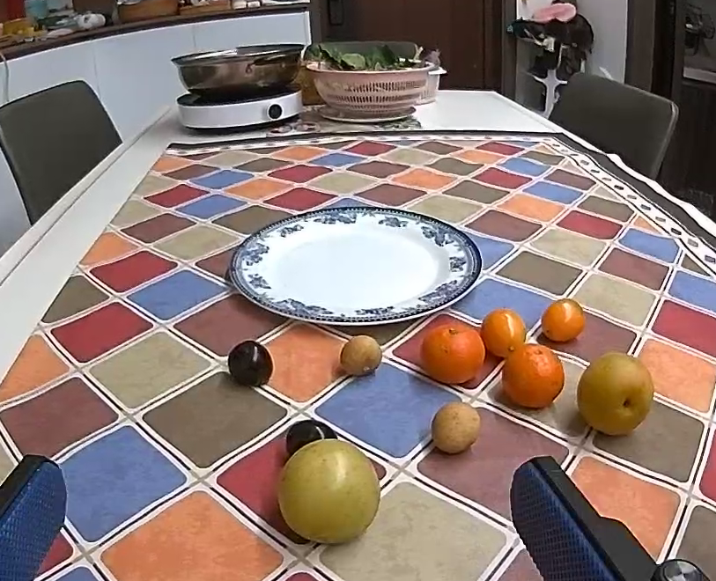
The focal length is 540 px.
Operator: Find the depth of point (x=146, y=2).
Robot: 191.7 cm
Operator: what is distance of point (x=657, y=408) to the camera
Robot: 31.7 cm
Operator: Estimate depth: point (x=305, y=223).
Robot: 54.8 cm
Operator: Point (x=158, y=239) is how far from the camera?
Robot: 54.8 cm
Operator: Is the distance from the camera to point (x=195, y=484) greater than the distance to point (x=394, y=391)?
Robot: no
Operator: how far away is point (x=394, y=391) from point (x=657, y=408)
Robot: 18.1 cm
